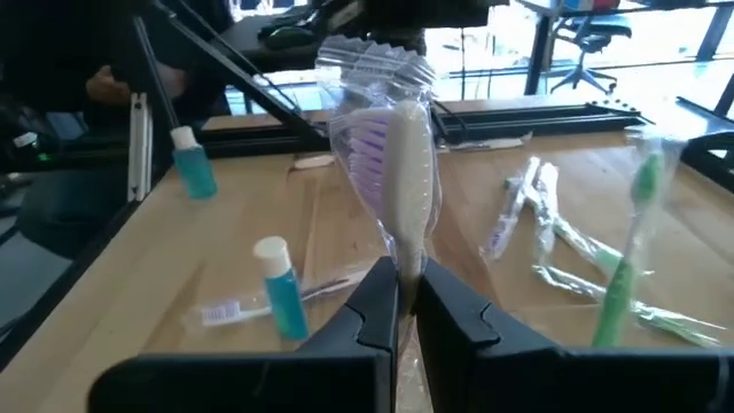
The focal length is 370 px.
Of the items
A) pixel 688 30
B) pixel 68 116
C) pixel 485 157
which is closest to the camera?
pixel 485 157

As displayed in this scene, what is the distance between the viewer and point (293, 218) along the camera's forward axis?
1.400 ft

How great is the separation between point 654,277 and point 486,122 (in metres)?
0.35

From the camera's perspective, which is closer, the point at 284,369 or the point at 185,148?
the point at 284,369

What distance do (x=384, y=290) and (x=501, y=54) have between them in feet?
10.79

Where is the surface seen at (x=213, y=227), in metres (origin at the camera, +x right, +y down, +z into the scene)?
(-0.183, 0.025, 0.420)

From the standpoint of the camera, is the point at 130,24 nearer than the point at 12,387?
No

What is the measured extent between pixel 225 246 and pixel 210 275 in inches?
1.73

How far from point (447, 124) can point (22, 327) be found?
0.55 metres

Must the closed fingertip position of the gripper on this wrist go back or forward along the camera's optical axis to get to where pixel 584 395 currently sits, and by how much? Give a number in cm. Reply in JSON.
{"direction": "back", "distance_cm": 7.3}

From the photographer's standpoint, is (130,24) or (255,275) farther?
(130,24)

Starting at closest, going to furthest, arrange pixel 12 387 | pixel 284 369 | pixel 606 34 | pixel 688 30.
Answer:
1. pixel 284 369
2. pixel 12 387
3. pixel 606 34
4. pixel 688 30

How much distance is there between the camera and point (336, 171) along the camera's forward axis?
1.664 ft

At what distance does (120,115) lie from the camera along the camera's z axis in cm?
100.7

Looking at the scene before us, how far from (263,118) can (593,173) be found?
21.15 inches

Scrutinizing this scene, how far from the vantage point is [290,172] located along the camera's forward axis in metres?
0.52

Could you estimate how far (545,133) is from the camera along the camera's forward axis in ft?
1.86

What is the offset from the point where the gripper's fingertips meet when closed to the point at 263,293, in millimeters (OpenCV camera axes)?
(-111, 60, 226)

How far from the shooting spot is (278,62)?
0.90 meters

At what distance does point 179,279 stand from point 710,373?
1.288 ft

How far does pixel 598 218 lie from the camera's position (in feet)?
1.31

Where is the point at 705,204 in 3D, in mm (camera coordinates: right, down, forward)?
(368, -1, 409)

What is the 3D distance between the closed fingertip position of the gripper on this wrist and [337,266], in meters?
0.26

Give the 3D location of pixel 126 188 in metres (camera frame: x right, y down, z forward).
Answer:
(-0.342, -0.024, 0.506)

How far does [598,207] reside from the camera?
41.5 cm

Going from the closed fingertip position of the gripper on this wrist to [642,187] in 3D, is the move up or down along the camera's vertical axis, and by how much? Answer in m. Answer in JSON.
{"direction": "up", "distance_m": 0.028}

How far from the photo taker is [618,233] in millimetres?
376
